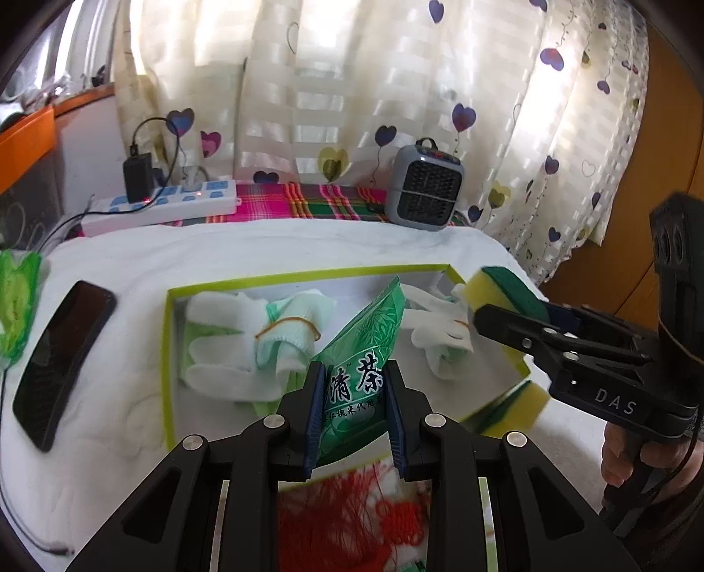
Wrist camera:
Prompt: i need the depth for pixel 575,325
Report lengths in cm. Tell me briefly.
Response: Roughly 14 cm from the viewpoint.

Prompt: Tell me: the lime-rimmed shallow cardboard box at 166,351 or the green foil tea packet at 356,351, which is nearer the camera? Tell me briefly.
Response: The green foil tea packet sits closer.

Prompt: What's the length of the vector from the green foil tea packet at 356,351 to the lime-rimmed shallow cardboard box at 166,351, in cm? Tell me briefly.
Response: About 13 cm.

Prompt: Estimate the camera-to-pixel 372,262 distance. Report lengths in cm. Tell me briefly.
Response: About 31 cm.

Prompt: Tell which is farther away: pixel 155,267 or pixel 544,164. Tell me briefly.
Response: Pixel 544,164 is further away.

